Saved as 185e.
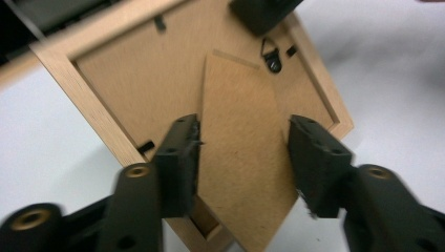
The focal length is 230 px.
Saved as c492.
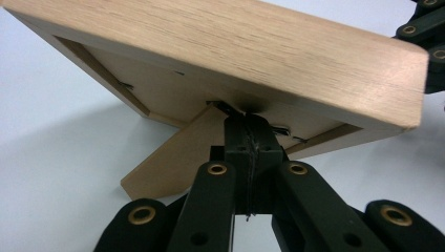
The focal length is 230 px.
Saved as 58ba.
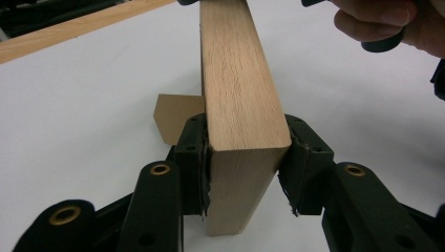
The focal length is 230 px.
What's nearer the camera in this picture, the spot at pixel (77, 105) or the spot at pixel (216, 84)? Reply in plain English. That would be the spot at pixel (216, 84).
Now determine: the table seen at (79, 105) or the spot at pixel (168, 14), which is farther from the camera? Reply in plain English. Probably the spot at pixel (168, 14).
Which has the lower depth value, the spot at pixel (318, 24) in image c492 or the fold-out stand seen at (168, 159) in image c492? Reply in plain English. The spot at pixel (318, 24) in image c492 is the nearer one.
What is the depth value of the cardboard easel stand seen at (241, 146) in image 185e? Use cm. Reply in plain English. Depth: 8.4 cm.
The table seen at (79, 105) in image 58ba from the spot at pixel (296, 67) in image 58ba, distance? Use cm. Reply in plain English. Just about 26.3 cm.
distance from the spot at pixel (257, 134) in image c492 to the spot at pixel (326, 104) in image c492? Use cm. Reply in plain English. Close to 2.6 cm.
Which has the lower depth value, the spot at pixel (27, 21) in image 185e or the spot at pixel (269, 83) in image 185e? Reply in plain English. The spot at pixel (269, 83) in image 185e is in front.
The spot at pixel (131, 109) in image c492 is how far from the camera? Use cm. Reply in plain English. 18.6 cm from the camera.
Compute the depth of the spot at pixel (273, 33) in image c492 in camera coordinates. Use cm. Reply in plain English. Estimated at 6.8 cm.
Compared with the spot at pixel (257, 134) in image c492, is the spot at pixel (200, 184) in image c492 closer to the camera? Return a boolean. true
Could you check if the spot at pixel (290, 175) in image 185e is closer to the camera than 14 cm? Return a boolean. true
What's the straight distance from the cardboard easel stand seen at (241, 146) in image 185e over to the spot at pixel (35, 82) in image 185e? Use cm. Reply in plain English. Roughly 30.2 cm in a straight line.
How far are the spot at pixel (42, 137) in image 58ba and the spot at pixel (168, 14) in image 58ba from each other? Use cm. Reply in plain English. Straight line: 27.0 cm.
